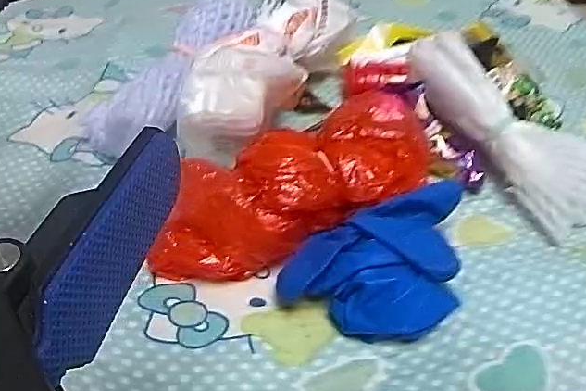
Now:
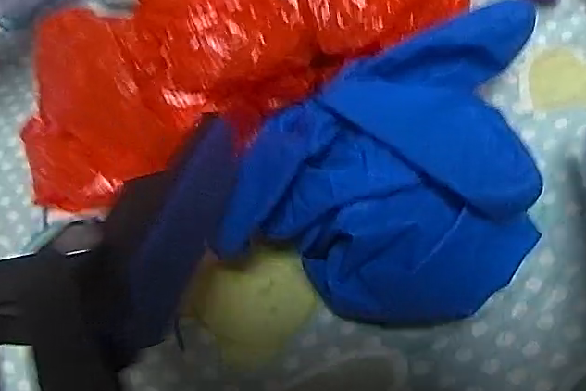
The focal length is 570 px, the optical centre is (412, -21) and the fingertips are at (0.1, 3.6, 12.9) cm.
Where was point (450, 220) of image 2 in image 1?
[415, 280]
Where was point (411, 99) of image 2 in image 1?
[396, 224]
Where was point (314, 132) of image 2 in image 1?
[345, 236]
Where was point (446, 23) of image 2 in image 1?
[414, 191]
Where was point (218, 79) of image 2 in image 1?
[293, 207]
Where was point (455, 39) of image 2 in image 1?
[419, 200]
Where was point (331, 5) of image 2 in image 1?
[355, 177]
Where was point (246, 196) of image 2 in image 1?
[302, 269]
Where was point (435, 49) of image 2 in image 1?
[408, 204]
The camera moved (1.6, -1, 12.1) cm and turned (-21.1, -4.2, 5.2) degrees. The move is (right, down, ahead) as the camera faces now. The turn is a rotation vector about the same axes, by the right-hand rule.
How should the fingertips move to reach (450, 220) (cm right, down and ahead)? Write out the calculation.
Match in image 1: (415, 280)
Lens distortion: too large to triangulate
Depth ~ 10.1 cm
Right of the camera ~ 0.7 cm
Down from the camera ~ 4.6 cm
Offset = (right, down, depth) - fingertips = (0.7, 4.6, 10.1) - (0.1, 3.6, 12.9) = (0.6, 1.0, -2.8) cm
Is that point where the fingertips would close? maybe
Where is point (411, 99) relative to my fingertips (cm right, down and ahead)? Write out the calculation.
Match in image 1: (396, 224)
Lens distortion: too large to triangulate
Depth ~ 11.3 cm
Right of the camera = (x - centre x) * depth / focal length = (411 - 412) * 11.3 / 570 = 0.0 cm
Down from the camera = (y - centre y) * depth / focal length = (99 - (-21)) * 11.3 / 570 = 2.4 cm
Offset = (right, down, depth) - fingertips = (0.0, 2.4, 11.3) - (0.1, 3.6, 12.9) = (-0.1, -1.2, -1.6) cm
Is that point where the fingertips would close? maybe
